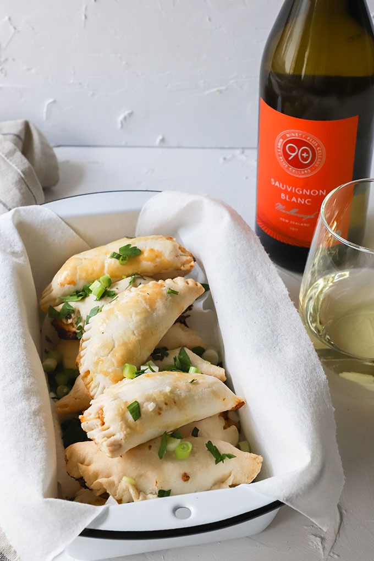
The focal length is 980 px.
Input: Along whichever side is longest, how long is the golden baked empanada at (160, 472), in centimetres? Digits only.
Output: 11.0
Input: I'd like to know the width of the '90+' logo. I need it in centimetres. Digits only.
Output: 3.7
Input: For a two-finger grasp, how wide is the orange wine label, in centimetres? Digits only.
Output: 8.8
Input: Report the depth value at the '90+' logo. I need it in centimetres. Digits only.
Output: 68.2
Input: So how far away from us is the orange wine label in this picture, in centimetres? Digits only.
Output: 69.1
